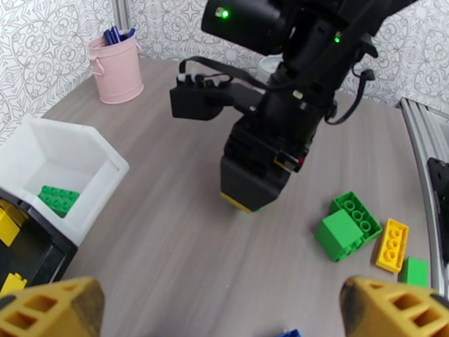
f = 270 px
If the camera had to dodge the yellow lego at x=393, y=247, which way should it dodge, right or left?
Left
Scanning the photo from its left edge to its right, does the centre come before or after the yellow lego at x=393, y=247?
Before
